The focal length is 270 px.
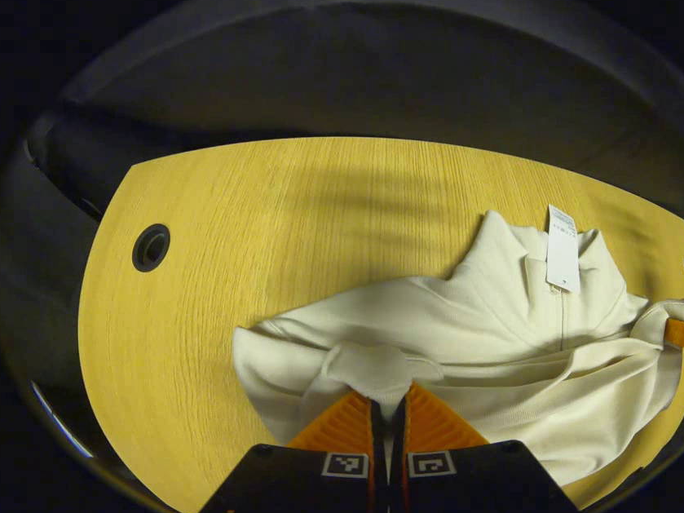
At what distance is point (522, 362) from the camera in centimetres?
16.3

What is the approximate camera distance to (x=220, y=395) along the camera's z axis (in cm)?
19.0

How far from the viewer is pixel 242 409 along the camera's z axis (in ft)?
0.609

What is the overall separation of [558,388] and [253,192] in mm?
384

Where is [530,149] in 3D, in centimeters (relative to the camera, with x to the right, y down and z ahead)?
(25.5, -18.1, 26.9)

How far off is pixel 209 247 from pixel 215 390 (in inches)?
6.34

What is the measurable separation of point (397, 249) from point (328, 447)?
0.680 ft

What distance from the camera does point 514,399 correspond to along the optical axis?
136 millimetres

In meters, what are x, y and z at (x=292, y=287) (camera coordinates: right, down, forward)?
(-0.047, 0.032, 0.239)

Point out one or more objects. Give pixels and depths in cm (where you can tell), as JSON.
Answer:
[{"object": "bunched cuff", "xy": [377, 365]}, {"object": "garment", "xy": [514, 341], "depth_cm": 17.5}, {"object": "desk", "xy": [196, 300], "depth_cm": 22.8}]

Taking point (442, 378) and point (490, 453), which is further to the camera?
point (442, 378)

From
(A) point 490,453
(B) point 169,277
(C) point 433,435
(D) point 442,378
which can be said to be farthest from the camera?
(B) point 169,277

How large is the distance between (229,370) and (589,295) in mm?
374

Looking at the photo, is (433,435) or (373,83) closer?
(433,435)

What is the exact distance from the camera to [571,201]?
0.266 meters

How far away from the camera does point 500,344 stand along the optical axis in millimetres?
175

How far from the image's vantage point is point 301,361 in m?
0.171

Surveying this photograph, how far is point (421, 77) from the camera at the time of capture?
19.2cm
